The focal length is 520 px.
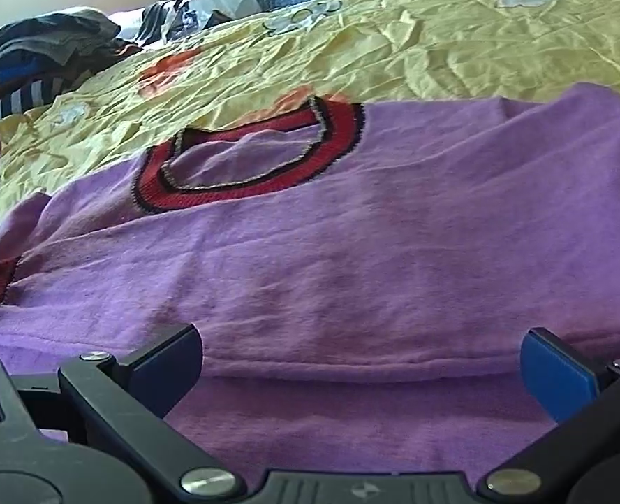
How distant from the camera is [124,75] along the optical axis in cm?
71.0

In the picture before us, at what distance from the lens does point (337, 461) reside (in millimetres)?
157

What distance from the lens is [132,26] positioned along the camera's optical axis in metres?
1.210

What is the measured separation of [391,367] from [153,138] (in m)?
0.355

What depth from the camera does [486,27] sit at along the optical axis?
0.407 m

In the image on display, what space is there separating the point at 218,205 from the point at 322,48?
0.252m

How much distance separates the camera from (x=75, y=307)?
0.902 ft

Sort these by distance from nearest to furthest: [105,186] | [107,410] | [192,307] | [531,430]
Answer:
[107,410]
[531,430]
[192,307]
[105,186]

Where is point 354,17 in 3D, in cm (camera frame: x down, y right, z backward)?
(-26.1, 4.6, -54.0)

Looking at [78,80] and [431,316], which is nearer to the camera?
[431,316]

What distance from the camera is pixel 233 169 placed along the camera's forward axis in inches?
13.30

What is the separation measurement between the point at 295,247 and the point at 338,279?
0.037m

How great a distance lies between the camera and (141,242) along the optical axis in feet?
0.988

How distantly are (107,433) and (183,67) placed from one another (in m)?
0.618

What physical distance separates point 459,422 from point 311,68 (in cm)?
37.5

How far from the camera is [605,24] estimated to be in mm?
345

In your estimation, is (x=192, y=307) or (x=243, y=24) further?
(x=243, y=24)

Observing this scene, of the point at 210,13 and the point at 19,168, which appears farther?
the point at 210,13

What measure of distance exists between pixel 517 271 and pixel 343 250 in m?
0.081

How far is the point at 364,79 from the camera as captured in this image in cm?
38.7

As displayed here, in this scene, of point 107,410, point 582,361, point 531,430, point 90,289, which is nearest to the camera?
point 107,410

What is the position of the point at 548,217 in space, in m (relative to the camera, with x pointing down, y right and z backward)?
(-0.013, 0.095, -0.193)

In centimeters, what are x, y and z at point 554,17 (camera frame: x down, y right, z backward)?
(-20.5, 21.3, -38.7)
